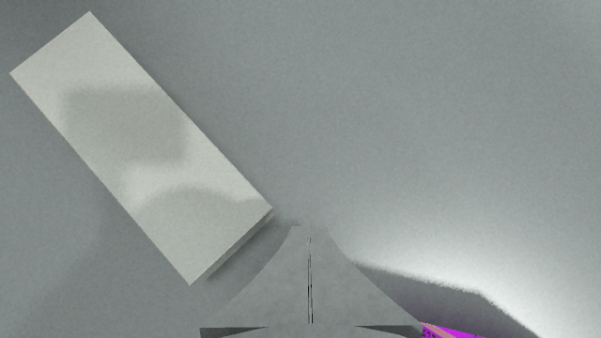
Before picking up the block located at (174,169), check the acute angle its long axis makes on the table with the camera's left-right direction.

47°

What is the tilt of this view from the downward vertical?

12°

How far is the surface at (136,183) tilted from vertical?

90°

